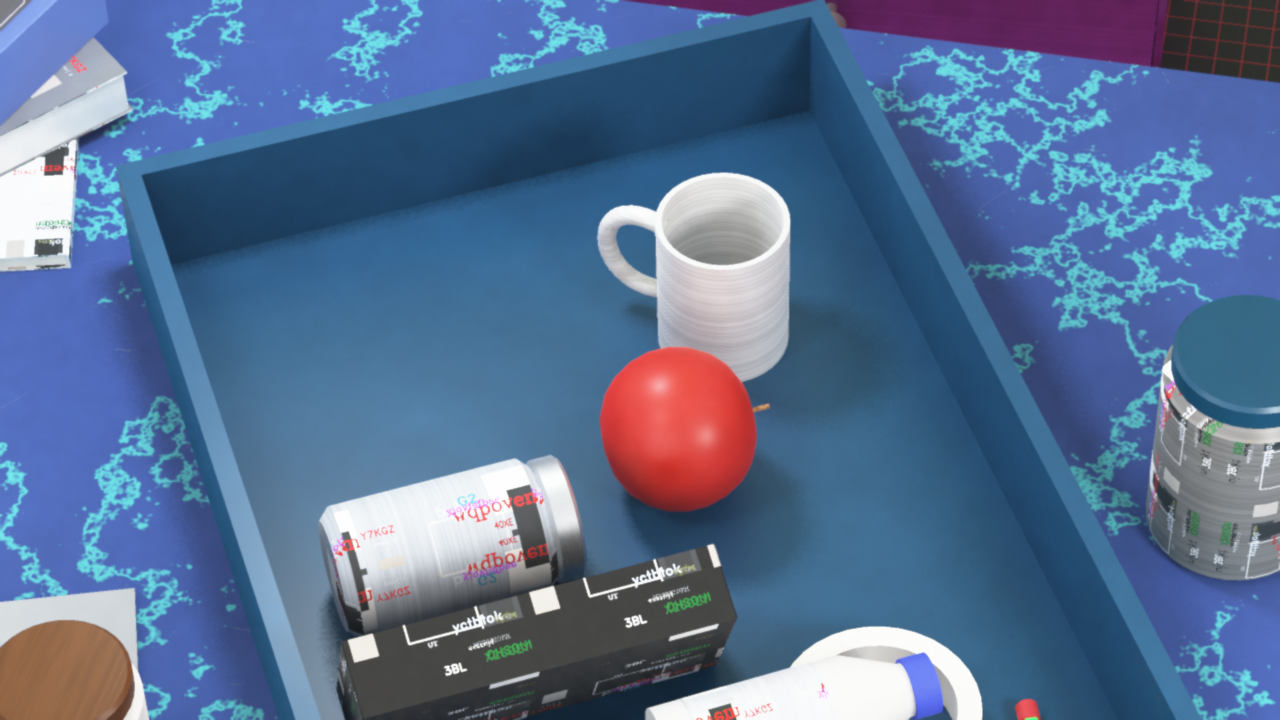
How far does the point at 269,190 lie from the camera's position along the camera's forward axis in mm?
2057

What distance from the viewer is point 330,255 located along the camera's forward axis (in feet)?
6.811

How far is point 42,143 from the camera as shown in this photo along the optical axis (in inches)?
83.35

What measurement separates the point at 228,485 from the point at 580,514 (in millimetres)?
189

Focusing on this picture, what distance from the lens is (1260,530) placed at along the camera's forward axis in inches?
74.00

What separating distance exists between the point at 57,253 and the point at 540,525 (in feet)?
1.196

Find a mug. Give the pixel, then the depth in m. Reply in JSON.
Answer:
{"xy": [714, 268], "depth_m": 1.943}

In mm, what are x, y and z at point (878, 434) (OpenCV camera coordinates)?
(124, 39, 1981)

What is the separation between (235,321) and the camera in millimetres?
2044

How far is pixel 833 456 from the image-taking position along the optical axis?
1972mm

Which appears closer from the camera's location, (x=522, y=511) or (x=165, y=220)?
(x=522, y=511)

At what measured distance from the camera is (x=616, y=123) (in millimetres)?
2103

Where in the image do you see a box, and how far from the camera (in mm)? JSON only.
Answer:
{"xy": [545, 646], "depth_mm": 1789}

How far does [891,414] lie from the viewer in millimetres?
1990

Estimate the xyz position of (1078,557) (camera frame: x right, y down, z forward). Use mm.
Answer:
(214, 96, 1853)

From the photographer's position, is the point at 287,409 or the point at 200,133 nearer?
the point at 287,409

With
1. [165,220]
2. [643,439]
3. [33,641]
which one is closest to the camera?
[33,641]

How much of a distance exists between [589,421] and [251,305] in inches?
7.98

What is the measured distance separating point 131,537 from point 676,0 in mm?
1111
